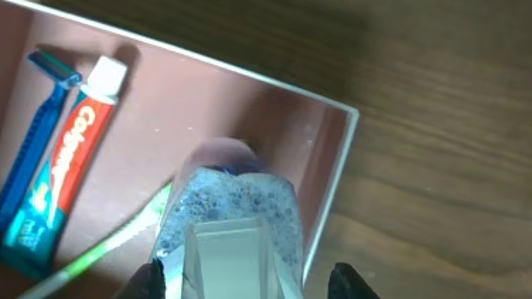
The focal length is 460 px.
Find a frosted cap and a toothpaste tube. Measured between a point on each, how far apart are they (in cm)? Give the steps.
Frosted cap: pixel (106, 75), depth ~ 26.0 cm
Toothpaste tube: pixel (31, 235), depth ~ 27.6 cm
Gap in the image plane ~ 10.7 cm
Depth gap = 27.6 - 26.0 = 1.6 cm
Distance = sqrt(gap in the image plane**2 + depth gap**2) = sqrt(10.7**2 + 1.6**2) = 10.8 cm
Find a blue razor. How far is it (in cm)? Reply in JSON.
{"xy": [67, 77], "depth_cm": 25.4}
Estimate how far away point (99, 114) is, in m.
0.260
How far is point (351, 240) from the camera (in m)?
0.281
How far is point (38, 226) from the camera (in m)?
0.274
